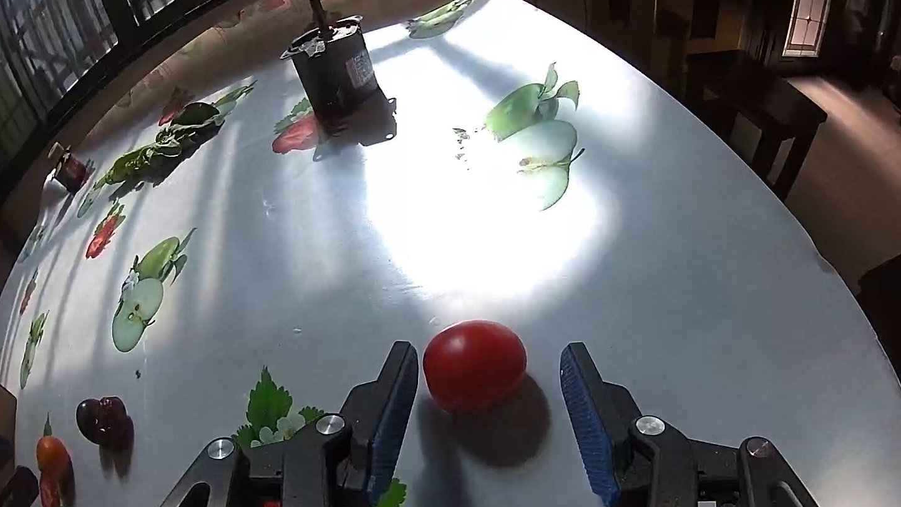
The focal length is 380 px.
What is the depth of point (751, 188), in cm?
10.5
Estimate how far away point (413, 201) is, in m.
0.187
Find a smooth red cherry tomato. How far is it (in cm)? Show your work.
Pixel: (475, 365)
Opposite edges: (427, 383), (524, 346)
Size in pixels = sqrt((524 - 427)^2 + (383 - 346)^2) = 104 px
Real size ≈ 3.2 cm
Depth = focal length * real size / size in pixels = 380 * 3.2 / 104 = 11.7 cm
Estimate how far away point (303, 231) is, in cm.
18.7
